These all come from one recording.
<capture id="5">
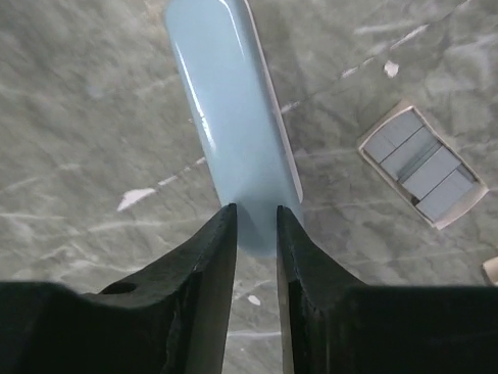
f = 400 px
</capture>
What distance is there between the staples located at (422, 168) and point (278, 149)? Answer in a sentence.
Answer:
It comes to 0.07 m.
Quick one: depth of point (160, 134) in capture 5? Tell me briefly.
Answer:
0.19 m or so.
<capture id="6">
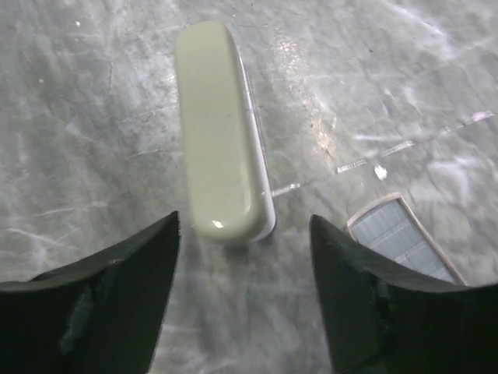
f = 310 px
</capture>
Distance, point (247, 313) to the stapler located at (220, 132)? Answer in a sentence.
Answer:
The distance is about 0.10 m.
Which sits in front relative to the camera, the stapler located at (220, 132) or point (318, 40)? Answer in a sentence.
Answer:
The stapler located at (220, 132) is closer.
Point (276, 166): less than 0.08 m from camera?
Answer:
no
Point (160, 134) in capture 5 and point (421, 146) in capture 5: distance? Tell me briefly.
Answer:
Approximately 0.12 m.
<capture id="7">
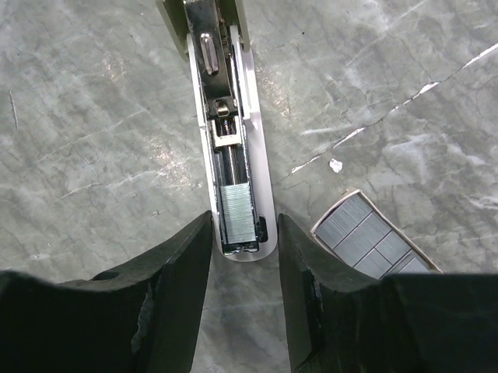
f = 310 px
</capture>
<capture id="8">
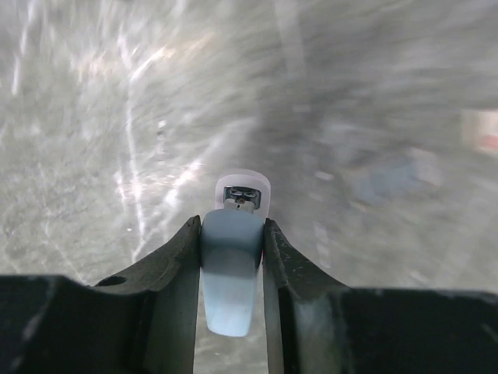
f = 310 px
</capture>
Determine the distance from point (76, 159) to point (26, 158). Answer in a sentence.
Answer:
They're about 0.04 m apart.
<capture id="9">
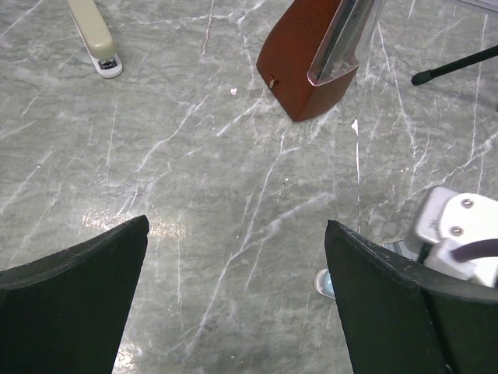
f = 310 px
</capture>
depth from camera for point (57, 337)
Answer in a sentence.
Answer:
It's roughly 0.08 m from the lens.
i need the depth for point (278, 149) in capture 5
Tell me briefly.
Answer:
Around 0.14 m.
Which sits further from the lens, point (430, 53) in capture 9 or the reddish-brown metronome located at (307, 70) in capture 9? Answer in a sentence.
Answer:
Point (430, 53) in capture 9 is deeper.
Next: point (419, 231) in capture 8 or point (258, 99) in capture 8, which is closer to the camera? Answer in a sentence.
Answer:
Point (258, 99) in capture 8 is closest.
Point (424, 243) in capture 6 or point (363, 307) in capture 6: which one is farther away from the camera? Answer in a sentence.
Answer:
The farther one is point (424, 243) in capture 6.
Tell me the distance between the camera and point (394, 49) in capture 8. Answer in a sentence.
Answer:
I'd estimate 0.20 m.
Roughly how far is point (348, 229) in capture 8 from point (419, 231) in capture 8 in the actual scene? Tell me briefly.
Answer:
0.06 m or so.
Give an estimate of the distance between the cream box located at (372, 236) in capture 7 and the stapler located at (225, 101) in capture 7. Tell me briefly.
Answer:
About 0.09 m, straight-line.
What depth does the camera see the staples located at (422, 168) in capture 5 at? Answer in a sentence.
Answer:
Its depth is about 0.18 m.
